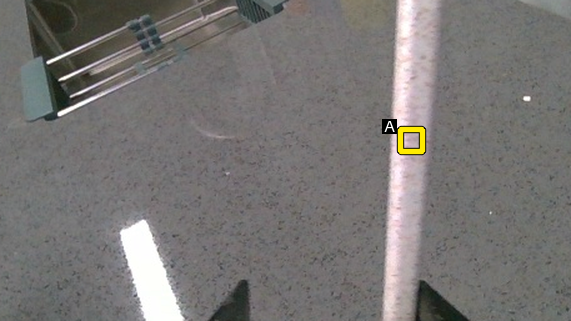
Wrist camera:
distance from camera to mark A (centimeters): 7.9
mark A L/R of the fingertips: right
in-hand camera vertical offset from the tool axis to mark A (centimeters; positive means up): 3.6
